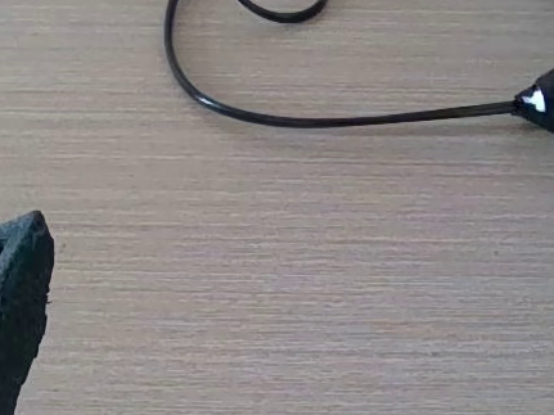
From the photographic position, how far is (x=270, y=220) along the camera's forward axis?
31.4cm

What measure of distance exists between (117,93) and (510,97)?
0.166m

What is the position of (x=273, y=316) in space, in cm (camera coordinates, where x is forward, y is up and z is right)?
(28.7, -3.8, -0.1)

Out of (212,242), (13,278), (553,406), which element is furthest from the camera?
(212,242)

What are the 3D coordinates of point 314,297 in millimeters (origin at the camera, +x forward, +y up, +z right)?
(293, -32, 13)

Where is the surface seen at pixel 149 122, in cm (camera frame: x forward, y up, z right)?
(34.3, 3.4, -5.2)

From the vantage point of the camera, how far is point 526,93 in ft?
1.069

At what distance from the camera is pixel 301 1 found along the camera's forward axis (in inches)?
15.37

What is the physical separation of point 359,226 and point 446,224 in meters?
0.033

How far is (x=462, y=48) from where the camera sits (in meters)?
0.371

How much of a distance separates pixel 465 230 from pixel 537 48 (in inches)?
4.31

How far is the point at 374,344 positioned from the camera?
28.1cm

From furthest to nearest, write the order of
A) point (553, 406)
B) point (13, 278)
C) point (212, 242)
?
point (212, 242), point (553, 406), point (13, 278)

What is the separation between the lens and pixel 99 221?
0.313m

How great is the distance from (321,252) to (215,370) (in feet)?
0.200

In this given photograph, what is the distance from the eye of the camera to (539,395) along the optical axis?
0.882ft

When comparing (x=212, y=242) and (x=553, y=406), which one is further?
(x=212, y=242)

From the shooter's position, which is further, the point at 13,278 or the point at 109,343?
the point at 109,343

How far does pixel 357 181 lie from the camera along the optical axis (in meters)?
0.325

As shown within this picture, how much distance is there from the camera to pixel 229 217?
31.4 centimetres

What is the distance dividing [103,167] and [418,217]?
0.124 metres

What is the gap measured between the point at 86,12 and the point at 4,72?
0.164 ft
